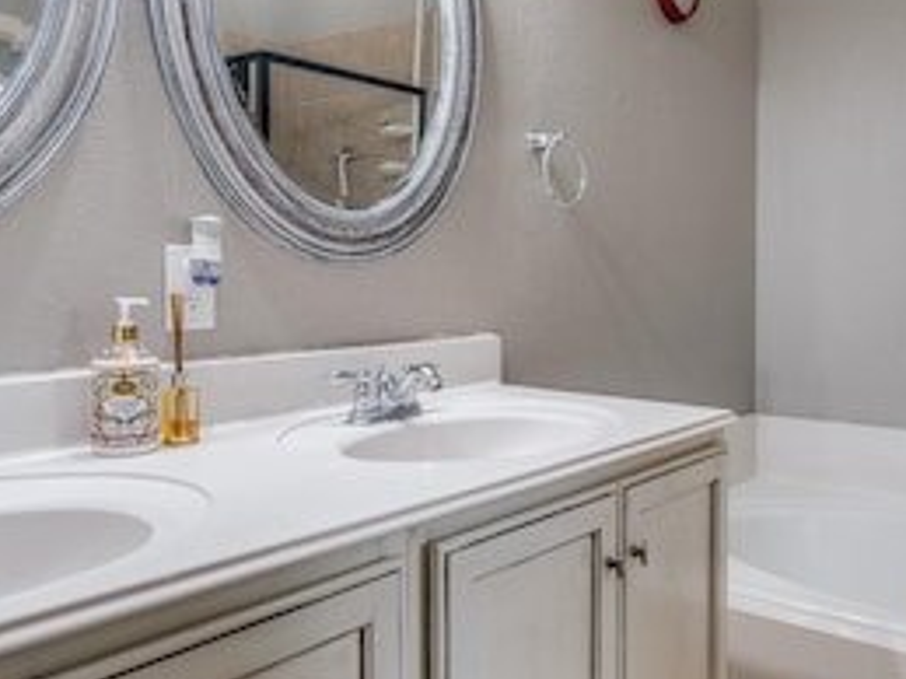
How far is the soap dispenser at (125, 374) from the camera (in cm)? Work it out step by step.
Edge pixels: (129, 298), (123, 452)
Actual size ≈ 19.0 cm
Apparent size = √((129 - 123)² + (452 - 298)²) = 154 px
Focal length ≈ 860 px
Depth = focal length × actual size / apparent size = 860 × 19.0 / 154 = 106.1 cm
